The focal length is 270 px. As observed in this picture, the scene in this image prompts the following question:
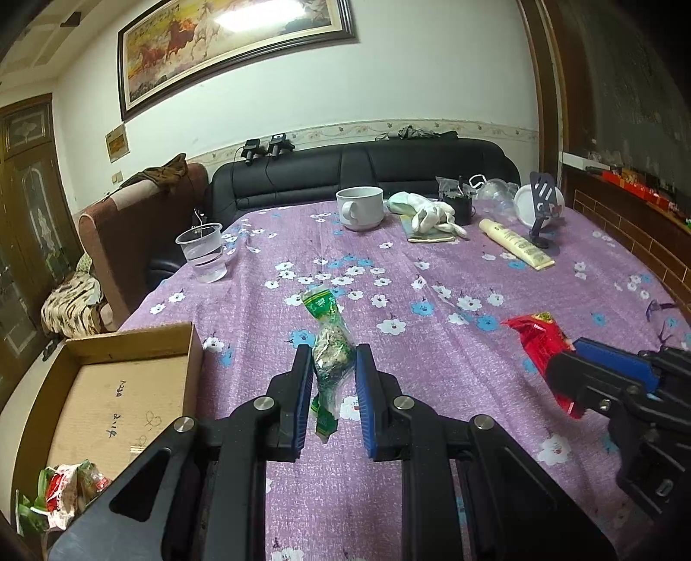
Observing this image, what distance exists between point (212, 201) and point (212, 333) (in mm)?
1447

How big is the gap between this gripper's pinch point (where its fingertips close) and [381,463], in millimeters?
89

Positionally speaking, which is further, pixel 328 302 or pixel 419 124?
pixel 419 124

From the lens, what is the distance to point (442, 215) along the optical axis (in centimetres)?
41.0

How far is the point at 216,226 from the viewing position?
1.277 feet

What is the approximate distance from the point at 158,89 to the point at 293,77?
1.087 meters

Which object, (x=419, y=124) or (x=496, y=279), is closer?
(x=496, y=279)

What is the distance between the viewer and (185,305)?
0.319 metres

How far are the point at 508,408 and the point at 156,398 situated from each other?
0.296 m

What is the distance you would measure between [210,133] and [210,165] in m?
0.237

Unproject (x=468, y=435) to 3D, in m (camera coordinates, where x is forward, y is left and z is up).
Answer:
(0.063, -0.041, -0.046)

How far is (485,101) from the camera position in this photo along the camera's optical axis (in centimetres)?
120.1

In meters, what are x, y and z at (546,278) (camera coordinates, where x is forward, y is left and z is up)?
(0.272, -0.287, 0.006)

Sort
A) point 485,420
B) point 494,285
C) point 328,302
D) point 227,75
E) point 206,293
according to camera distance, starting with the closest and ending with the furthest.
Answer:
point 485,420
point 328,302
point 494,285
point 206,293
point 227,75

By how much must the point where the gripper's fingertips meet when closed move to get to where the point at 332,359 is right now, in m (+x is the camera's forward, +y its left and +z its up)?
(-0.021, 0.000, 0.003)

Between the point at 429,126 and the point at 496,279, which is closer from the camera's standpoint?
the point at 496,279

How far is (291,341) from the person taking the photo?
250 mm

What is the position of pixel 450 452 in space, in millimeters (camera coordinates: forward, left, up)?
(61, -34, -49)

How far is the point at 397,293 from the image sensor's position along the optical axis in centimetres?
29.2

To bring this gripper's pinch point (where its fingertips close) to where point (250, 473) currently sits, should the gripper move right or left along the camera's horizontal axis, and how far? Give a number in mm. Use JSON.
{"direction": "left", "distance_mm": 19}

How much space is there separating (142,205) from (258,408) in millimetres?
1429

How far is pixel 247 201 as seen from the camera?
144.0cm

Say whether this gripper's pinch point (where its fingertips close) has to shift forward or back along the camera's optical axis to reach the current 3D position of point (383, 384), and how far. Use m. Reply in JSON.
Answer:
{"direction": "back", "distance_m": 0.041}

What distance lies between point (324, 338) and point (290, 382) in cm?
2.9

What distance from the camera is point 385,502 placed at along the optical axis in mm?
118

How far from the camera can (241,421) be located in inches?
2.72

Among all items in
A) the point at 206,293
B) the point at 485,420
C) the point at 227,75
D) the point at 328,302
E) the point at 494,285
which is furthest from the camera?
the point at 227,75
